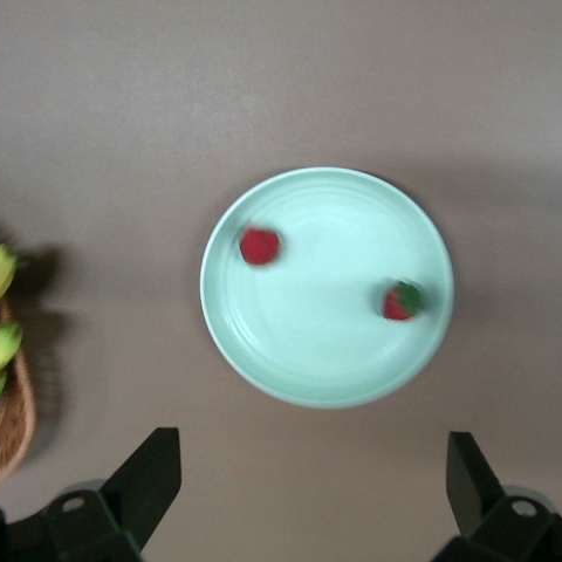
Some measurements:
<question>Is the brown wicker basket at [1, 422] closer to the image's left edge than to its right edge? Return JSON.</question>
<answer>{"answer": "yes"}</answer>
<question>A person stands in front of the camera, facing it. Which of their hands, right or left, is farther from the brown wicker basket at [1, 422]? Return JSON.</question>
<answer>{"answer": "left"}</answer>
